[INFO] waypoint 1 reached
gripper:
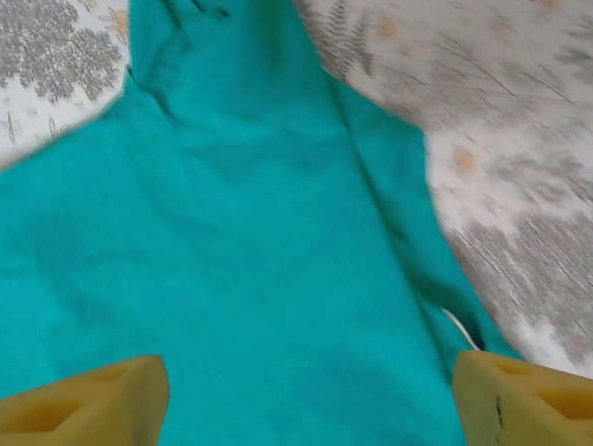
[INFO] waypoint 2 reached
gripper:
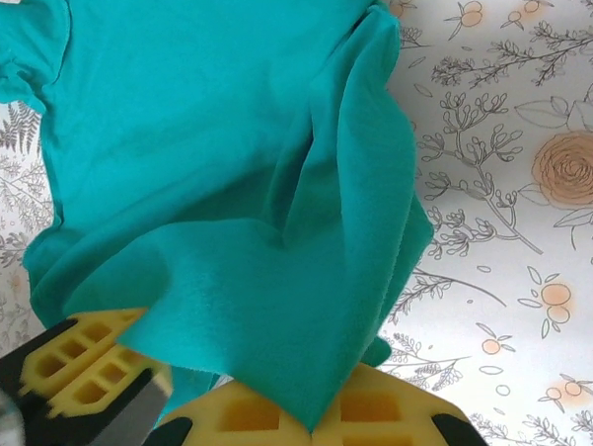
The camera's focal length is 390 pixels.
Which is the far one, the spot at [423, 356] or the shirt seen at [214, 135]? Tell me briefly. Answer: The shirt seen at [214, 135].
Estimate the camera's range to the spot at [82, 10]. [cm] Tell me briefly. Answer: Somewhere near 36.7 centimeters.
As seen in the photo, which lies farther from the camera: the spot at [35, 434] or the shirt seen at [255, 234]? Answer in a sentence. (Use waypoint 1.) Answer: The shirt seen at [255, 234] is further away.
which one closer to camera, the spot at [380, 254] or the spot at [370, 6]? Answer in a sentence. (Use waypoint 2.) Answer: It's the spot at [380, 254].
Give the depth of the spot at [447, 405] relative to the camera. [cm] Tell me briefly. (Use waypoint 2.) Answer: Close to 6.4 centimeters.
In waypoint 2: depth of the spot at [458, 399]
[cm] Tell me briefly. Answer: 20.9 centimeters, roughly.
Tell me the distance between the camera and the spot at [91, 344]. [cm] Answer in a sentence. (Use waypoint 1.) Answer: It's roughly 25.1 centimeters from the lens.
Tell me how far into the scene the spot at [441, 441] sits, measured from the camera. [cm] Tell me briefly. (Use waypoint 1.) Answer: Roughly 23.7 centimeters.
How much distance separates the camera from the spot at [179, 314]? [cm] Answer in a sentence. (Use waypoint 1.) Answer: I'd estimate 25.3 centimeters.
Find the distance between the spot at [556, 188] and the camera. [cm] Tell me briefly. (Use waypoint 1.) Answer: Roughly 25.8 centimeters.
